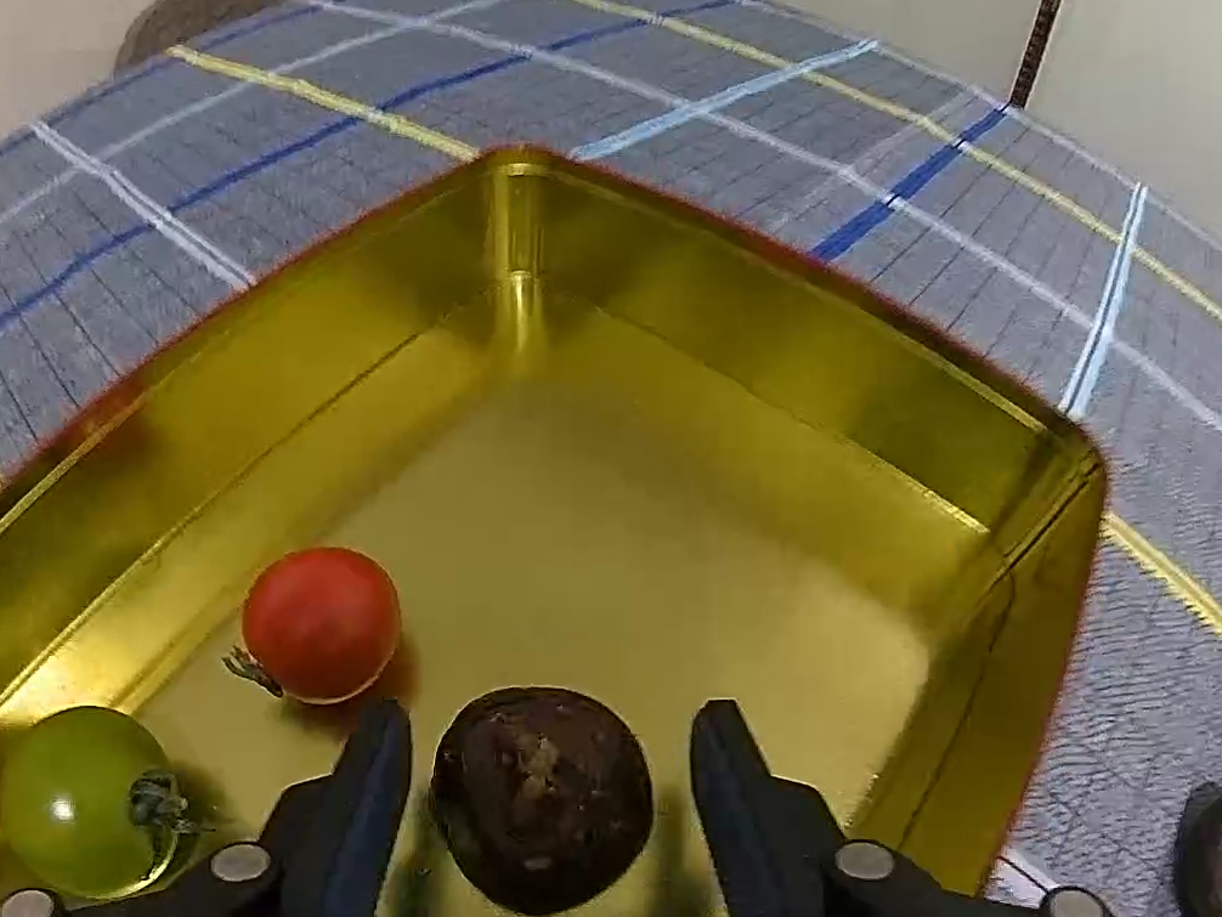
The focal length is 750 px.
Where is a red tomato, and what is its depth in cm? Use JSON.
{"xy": [320, 615], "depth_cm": 13.2}
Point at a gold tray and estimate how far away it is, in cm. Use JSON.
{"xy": [644, 462], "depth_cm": 18.5}
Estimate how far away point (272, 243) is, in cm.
24.3
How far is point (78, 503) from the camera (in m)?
0.139
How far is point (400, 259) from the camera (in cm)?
18.2
